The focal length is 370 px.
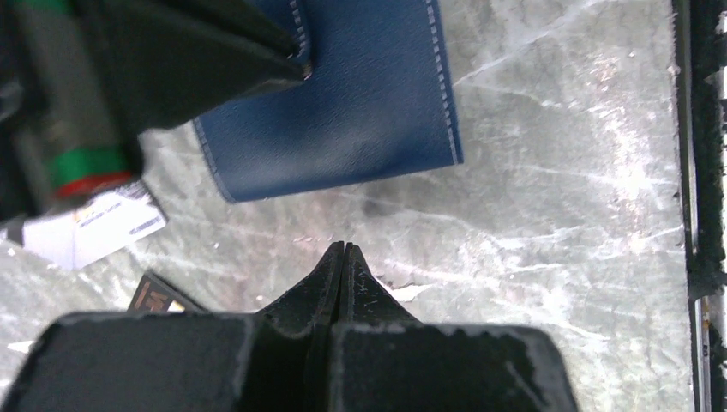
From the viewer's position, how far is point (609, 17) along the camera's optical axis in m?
0.120

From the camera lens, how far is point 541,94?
0.437 feet

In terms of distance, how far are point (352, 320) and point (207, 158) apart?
114 mm

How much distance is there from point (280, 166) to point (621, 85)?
0.422ft

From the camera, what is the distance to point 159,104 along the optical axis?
6.8cm

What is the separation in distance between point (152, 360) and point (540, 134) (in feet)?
0.467

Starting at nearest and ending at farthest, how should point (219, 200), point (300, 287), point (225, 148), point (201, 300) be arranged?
point (300, 287)
point (225, 148)
point (219, 200)
point (201, 300)

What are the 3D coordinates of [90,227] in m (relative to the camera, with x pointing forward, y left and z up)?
(0.211, 0.157, -0.011)

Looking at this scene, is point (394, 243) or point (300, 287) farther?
point (394, 243)

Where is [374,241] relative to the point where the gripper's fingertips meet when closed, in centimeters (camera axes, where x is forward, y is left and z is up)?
(2.3, -1.2, 0.2)

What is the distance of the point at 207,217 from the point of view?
0.624 feet

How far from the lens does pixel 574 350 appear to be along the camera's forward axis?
16.9 cm

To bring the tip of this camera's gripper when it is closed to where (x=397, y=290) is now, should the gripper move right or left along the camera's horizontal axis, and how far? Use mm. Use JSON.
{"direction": "right", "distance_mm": 23}

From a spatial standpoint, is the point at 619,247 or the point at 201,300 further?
the point at 201,300

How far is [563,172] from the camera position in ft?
0.464

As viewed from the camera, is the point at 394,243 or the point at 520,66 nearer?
the point at 520,66

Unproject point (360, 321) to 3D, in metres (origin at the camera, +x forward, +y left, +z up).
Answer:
(0.075, 0.000, -0.023)

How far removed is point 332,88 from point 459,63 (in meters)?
0.048

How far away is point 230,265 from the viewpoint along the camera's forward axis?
199 millimetres

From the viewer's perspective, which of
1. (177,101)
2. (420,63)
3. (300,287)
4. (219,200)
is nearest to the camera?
(177,101)

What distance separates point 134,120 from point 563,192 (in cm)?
14.4

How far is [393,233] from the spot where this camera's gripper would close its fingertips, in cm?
2.8

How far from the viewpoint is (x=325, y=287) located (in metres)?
0.096

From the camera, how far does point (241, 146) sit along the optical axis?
15.2cm

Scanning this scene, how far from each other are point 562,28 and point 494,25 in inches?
0.89

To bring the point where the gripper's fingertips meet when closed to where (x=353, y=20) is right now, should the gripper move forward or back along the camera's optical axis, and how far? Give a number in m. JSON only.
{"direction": "back", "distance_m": 0.023}

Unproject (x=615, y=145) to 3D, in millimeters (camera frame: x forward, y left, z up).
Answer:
(134, -92, 23)
